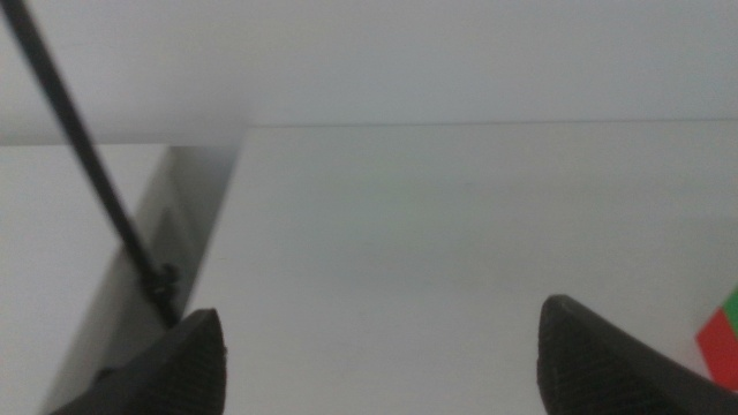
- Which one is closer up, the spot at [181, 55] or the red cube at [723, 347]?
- Going with the red cube at [723, 347].
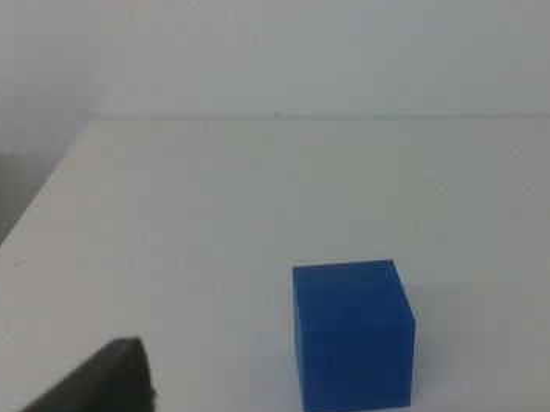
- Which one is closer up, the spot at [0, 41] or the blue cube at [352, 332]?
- Going with the blue cube at [352, 332].
